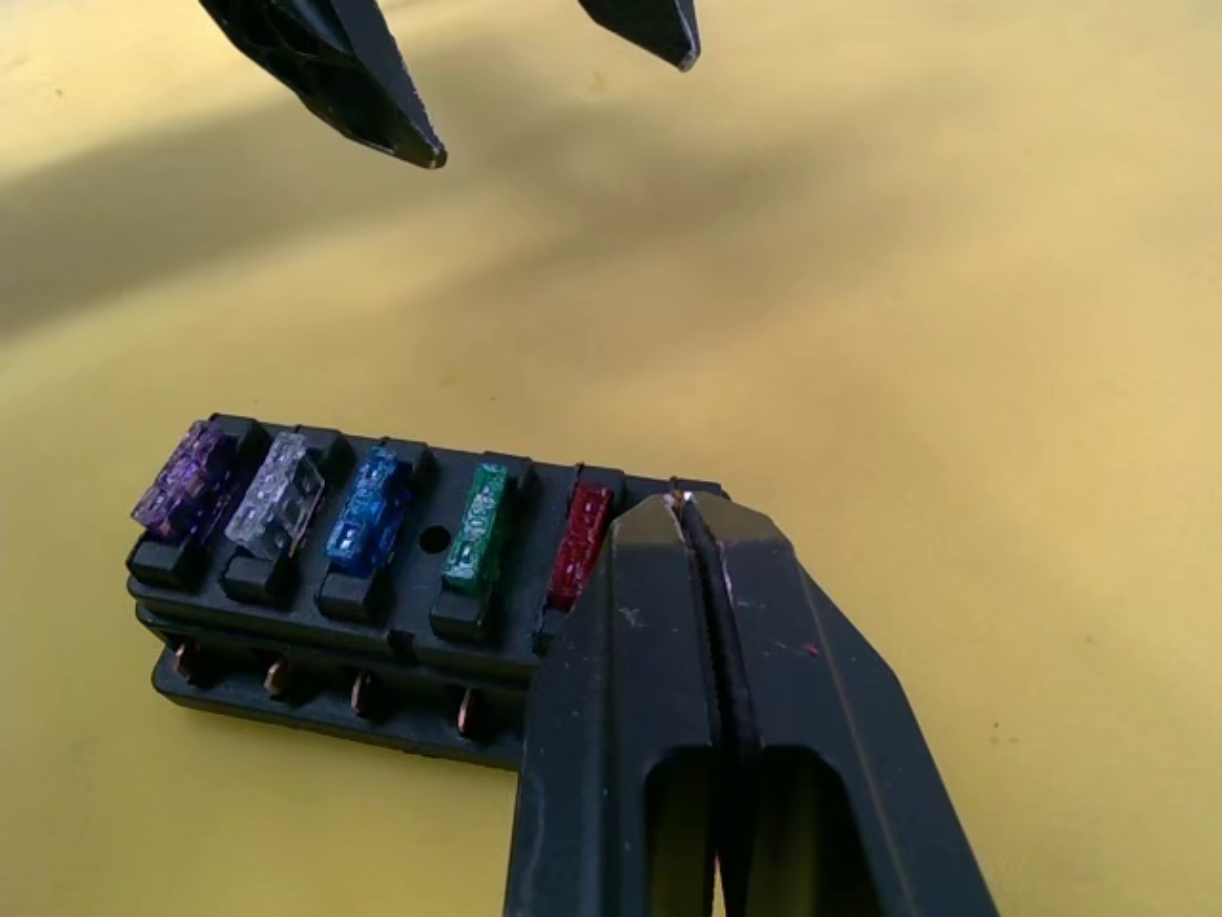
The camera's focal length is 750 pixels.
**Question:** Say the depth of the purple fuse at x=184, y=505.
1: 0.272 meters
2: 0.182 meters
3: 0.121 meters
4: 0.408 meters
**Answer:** 3

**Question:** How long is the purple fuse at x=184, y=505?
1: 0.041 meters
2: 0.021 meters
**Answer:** 2

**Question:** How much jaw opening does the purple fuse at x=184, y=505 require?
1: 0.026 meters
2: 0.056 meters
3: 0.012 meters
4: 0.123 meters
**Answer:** 3

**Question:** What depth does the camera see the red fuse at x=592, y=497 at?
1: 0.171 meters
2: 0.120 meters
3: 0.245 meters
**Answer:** 2

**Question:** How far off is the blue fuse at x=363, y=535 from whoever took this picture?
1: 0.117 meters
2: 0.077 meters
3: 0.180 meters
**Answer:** 1

